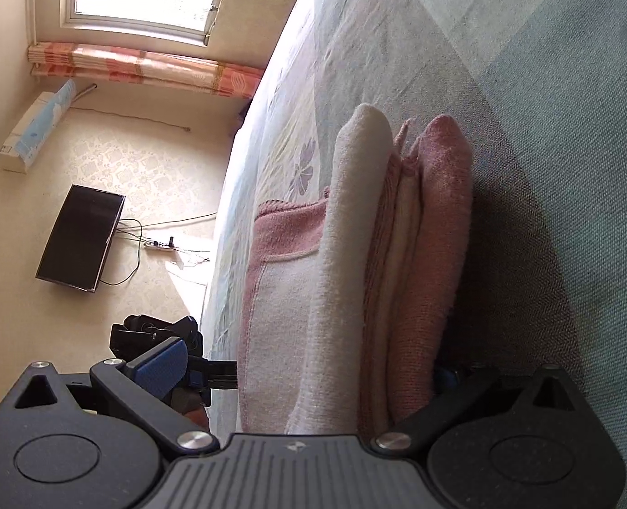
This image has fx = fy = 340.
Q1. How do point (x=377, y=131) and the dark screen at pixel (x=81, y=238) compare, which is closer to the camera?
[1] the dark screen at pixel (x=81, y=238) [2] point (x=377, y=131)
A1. 2

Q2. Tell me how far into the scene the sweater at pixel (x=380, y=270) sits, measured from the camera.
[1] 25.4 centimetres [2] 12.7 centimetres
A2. 2

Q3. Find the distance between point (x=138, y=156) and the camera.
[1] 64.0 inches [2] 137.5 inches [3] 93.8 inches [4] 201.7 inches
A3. 3

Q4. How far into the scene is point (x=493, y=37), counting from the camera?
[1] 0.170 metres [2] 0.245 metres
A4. 1

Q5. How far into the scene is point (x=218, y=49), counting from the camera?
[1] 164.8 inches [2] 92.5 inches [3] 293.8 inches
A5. 2

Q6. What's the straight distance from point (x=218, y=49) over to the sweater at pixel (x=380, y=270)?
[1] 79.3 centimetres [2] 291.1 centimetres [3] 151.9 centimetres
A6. 2

